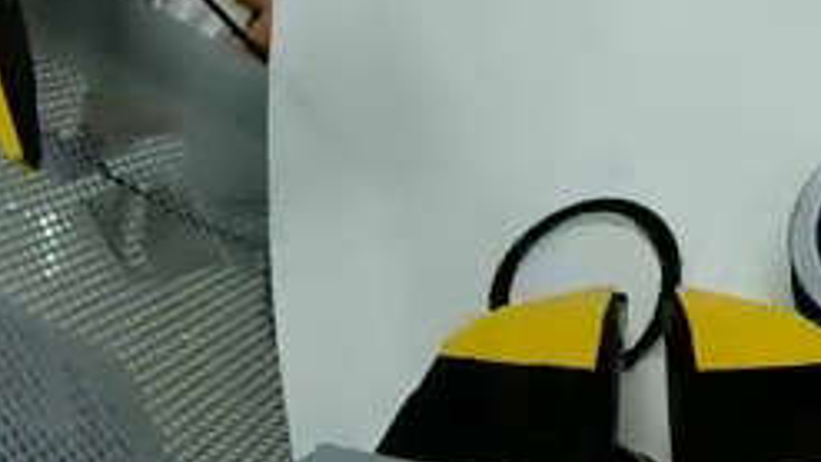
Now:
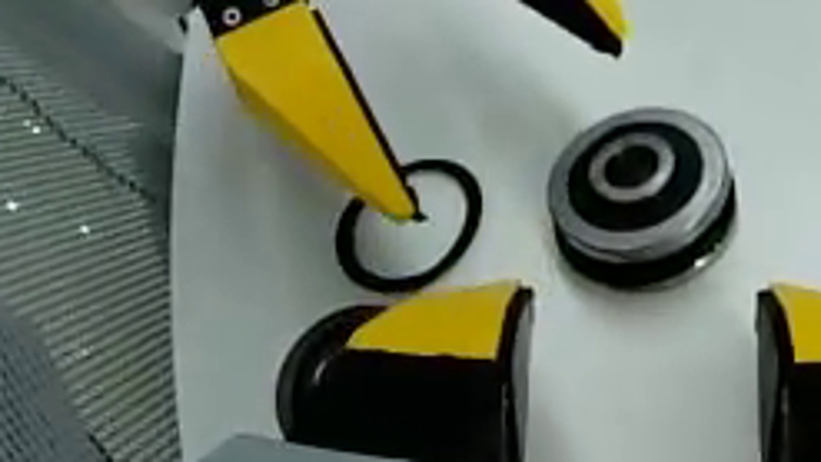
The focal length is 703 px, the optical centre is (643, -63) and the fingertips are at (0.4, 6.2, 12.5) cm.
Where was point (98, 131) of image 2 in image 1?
[175, 164]
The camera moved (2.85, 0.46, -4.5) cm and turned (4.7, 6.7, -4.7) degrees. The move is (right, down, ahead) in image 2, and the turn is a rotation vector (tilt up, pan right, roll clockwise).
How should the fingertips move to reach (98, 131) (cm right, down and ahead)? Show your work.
Match in image 1: (175, 164)
Lens distortion: too large to triangulate
Estimated depth ~ 20.6 cm
Right of the camera ~ -21.3 cm
Down from the camera ~ 7.6 cm
From the fingertips = (right, down, depth) - fingertips = (-21.3, 7.6, 20.6) - (0.4, 6.2, 12.5) = (-21.7, 1.4, 8.1) cm
Is that point where the fingertips would close? no
